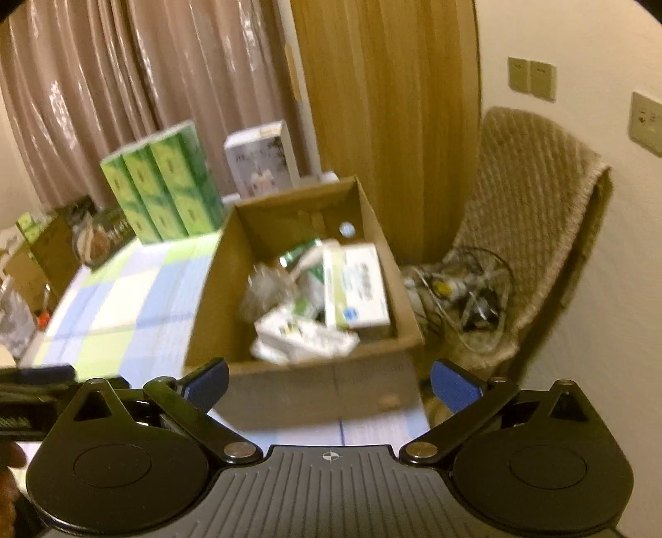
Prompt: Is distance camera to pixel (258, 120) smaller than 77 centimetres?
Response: nope

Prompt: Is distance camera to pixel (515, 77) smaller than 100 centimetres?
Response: yep

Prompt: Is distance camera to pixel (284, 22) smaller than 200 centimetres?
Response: yep

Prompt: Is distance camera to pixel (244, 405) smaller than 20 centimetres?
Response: nope

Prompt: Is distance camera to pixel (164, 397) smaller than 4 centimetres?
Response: nope

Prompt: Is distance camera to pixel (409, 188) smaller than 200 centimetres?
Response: yep

